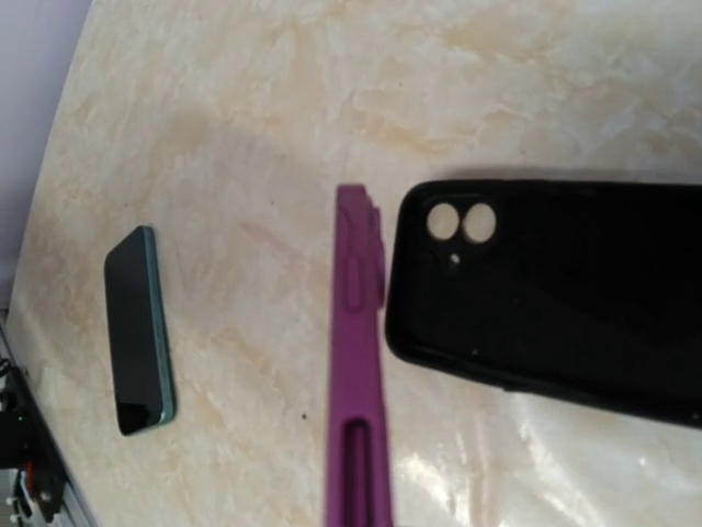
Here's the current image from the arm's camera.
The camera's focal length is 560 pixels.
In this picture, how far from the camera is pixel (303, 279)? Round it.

Maybe 0.29 m.

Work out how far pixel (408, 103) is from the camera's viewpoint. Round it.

That's 0.25 m.

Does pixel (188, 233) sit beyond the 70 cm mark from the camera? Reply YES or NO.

NO

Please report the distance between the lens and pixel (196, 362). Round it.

About 0.35 m from the camera.

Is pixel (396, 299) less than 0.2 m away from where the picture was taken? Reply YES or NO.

NO

